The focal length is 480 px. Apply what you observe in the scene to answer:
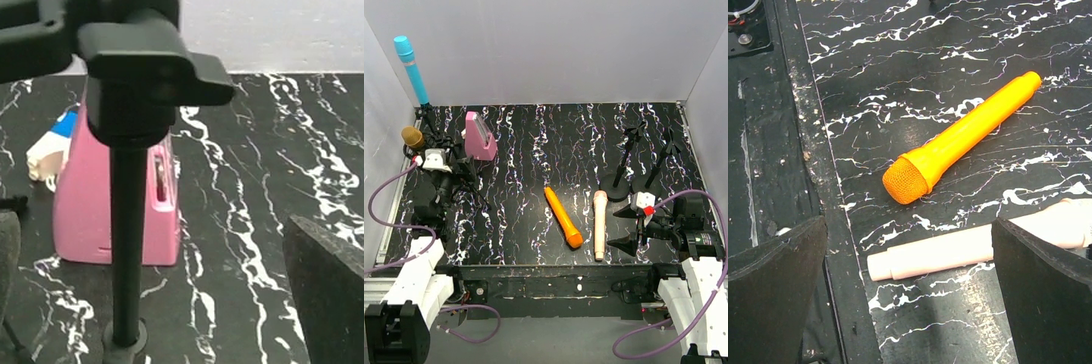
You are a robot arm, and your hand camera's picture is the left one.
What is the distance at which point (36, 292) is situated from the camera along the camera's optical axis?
386 mm

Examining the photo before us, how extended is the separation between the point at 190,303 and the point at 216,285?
29mm

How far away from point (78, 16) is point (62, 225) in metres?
0.31

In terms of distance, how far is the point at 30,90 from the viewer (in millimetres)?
575

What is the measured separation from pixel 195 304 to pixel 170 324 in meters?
0.03

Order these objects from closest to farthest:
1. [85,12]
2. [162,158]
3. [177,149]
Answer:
[85,12] < [162,158] < [177,149]

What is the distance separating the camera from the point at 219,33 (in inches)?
23.84

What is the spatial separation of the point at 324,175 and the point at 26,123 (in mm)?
336

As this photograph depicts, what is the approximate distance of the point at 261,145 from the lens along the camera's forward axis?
54.6 centimetres

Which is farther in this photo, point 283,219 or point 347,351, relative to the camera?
point 283,219

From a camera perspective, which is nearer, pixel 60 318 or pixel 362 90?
pixel 60 318

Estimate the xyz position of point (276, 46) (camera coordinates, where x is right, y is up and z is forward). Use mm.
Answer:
(125, 179, 633)

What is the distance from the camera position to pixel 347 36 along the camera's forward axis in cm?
64.0

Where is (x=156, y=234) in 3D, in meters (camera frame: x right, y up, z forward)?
(-0.021, -0.043, 0.392)

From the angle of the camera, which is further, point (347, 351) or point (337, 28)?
point (337, 28)

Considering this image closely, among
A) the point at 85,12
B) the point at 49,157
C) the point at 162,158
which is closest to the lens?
the point at 85,12

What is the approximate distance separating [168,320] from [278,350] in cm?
8.8

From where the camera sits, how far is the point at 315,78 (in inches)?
25.94

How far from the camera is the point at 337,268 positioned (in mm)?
111

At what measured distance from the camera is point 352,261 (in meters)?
0.11

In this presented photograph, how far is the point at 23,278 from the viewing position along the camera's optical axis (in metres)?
0.39

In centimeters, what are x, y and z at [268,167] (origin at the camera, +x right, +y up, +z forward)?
(9.3, 1.6, 52.2)

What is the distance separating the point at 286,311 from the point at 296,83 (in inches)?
13.76
